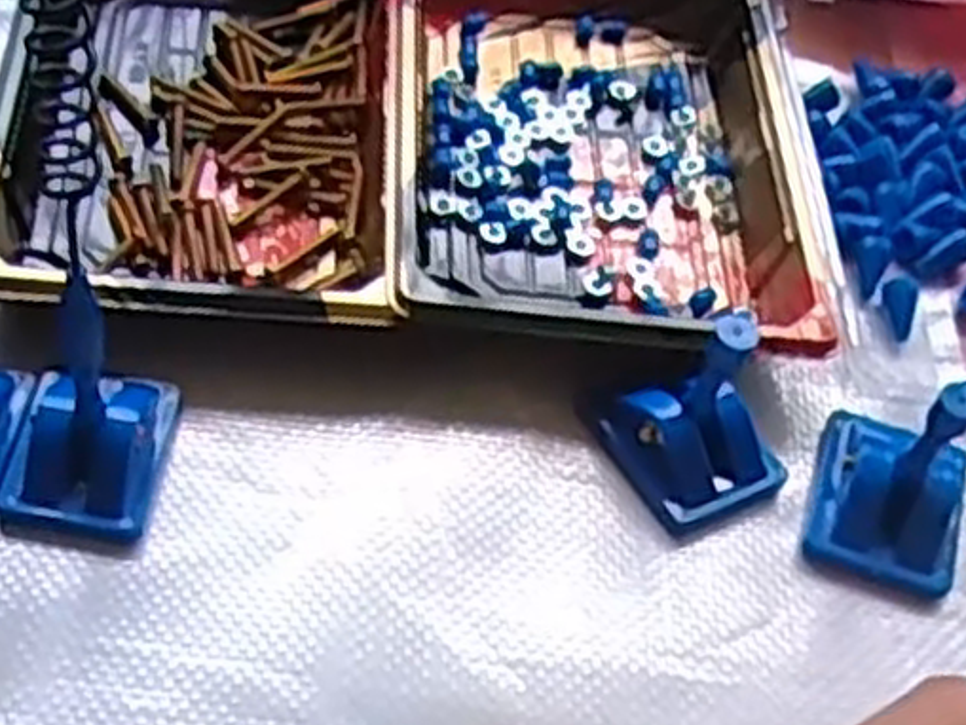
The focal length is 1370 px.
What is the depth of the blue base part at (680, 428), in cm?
32.5
